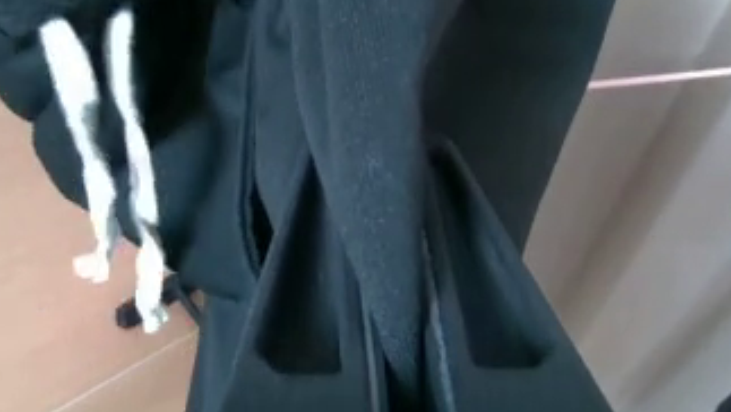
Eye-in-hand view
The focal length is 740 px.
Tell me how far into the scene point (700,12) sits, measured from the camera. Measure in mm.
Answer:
659mm
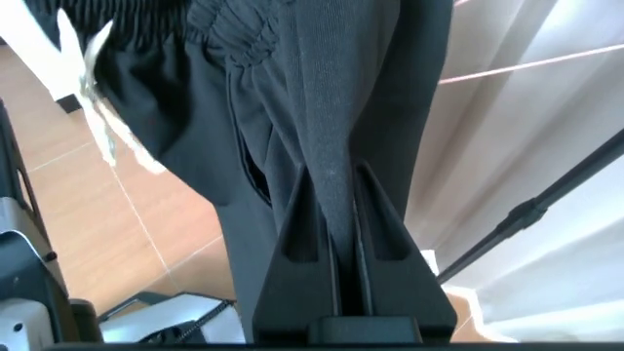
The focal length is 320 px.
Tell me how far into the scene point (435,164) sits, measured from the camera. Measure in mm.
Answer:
909mm
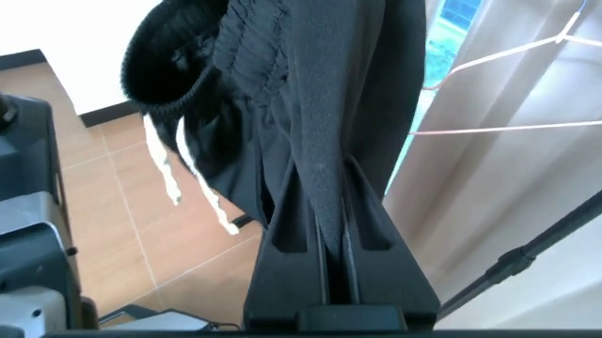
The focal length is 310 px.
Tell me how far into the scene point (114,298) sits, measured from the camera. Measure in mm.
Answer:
1100mm
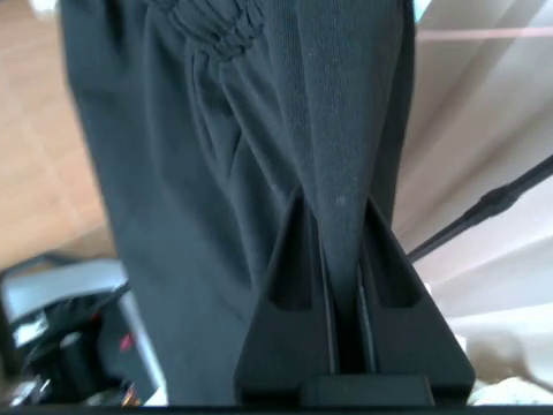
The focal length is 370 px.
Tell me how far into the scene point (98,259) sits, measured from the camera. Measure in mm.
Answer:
944mm
